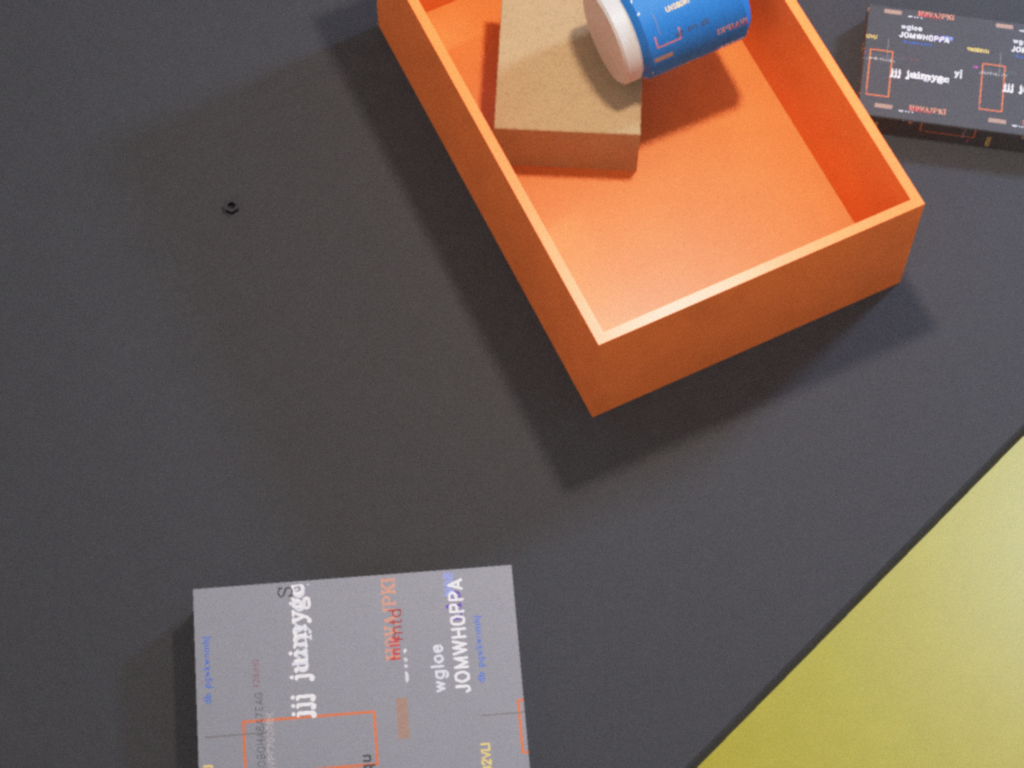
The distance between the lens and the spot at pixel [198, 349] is 1.9m.
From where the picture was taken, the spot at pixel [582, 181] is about 1.9m away.
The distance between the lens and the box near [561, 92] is 1.9m.
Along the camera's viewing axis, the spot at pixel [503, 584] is 1.8m out.
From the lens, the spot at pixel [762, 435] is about 1.8m away.
